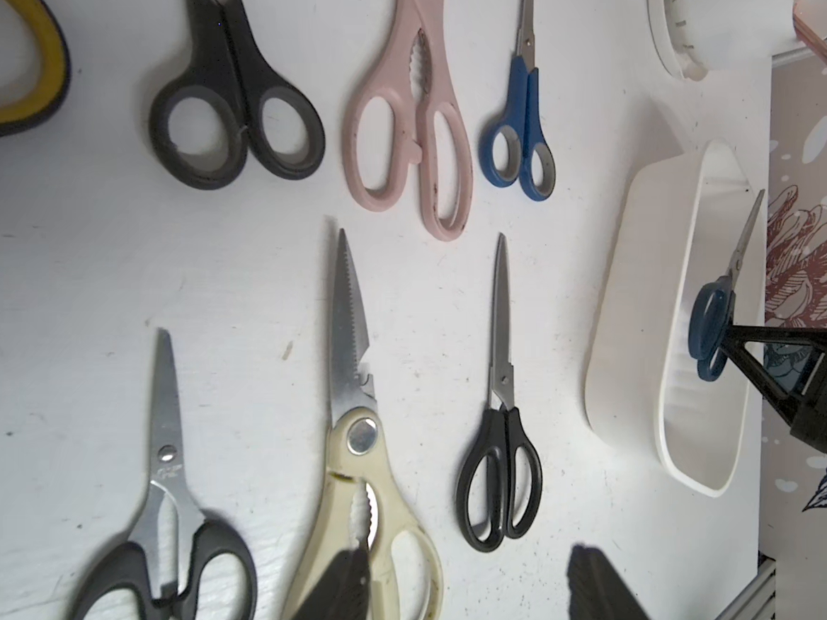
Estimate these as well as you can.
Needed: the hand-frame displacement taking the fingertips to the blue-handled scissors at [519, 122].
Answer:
Right by 0.029 metres; up by 0.046 metres; forward by 0.240 metres
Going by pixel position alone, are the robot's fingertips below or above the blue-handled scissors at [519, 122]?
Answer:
Below
